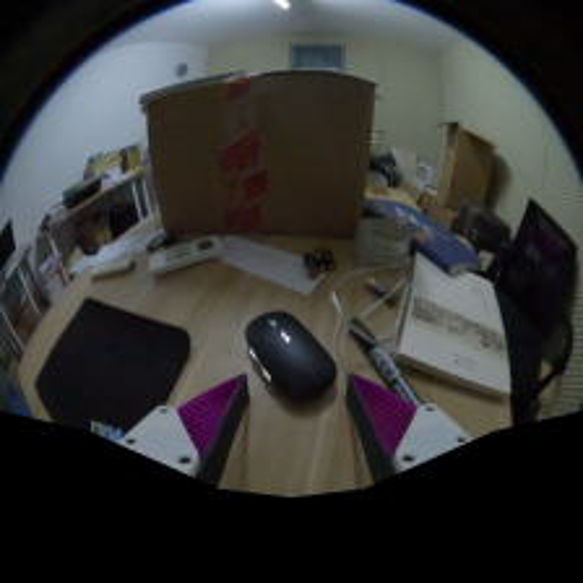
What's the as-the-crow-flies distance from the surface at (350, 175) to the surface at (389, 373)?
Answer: Approximately 30.1 centimetres.
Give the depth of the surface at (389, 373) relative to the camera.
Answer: Approximately 19.0 centimetres.
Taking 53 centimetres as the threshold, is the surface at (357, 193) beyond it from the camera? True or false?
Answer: False.
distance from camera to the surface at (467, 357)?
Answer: Approximately 18.7 centimetres.
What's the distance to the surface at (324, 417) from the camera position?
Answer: Approximately 17.2 centimetres.
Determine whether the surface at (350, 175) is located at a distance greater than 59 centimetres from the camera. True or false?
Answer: False.
